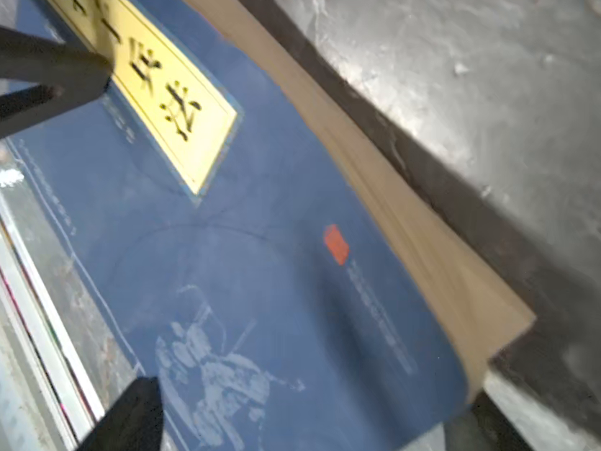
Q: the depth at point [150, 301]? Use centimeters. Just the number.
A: 16.5
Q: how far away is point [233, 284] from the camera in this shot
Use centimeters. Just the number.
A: 13.7
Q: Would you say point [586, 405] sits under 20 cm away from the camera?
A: yes
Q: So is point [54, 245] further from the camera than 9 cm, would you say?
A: yes
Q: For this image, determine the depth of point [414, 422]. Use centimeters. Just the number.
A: 11.1
